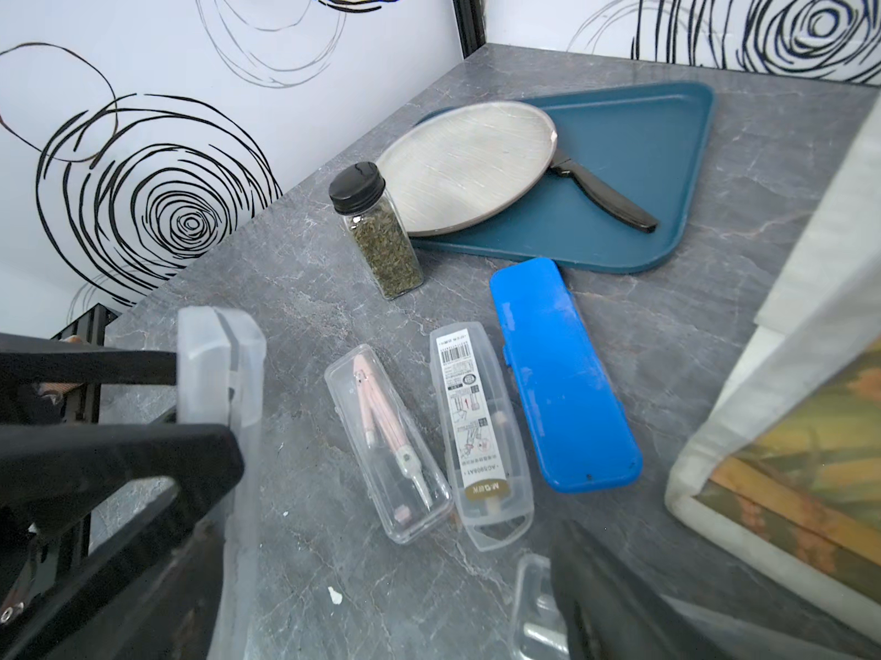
### Should the camera swing right or left to carry the teal tray at x=634, y=133 away from the centre of the view? Answer in JSON.
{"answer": "left"}

### To look directly at the teal tray at x=634, y=133, should a person facing the camera head-on turn right or left? Answer in JSON.
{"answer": "left"}

